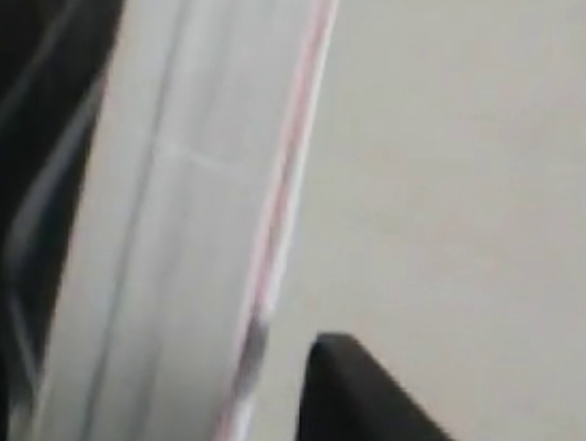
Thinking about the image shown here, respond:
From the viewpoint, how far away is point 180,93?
0.090 meters

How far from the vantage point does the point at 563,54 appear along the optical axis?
29.7 centimetres

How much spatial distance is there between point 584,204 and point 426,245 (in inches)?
1.70

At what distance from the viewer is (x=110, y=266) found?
0.298 ft

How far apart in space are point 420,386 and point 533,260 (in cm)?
4.6

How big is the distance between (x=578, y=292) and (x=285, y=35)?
0.225 m

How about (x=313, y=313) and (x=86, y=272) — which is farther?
(x=313, y=313)

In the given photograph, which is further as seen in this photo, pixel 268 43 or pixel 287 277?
pixel 287 277

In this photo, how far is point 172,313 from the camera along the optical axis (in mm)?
91

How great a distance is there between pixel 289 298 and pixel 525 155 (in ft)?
0.247

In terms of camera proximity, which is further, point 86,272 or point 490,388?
point 490,388

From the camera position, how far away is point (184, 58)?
90 mm

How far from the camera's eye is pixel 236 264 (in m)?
0.092

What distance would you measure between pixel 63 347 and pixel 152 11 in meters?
0.030

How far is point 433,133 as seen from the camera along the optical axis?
0.298m

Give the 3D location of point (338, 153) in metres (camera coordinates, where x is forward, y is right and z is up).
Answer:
(0.299, 0.013, 0.019)

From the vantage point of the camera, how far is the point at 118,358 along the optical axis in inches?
3.58

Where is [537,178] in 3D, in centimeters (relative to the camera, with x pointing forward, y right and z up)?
(29.9, 6.6, 1.2)

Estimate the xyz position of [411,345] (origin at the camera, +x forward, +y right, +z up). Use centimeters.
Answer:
(30.1, 3.2, -3.4)

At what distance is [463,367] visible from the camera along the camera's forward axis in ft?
0.989

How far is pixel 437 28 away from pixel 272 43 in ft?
0.701
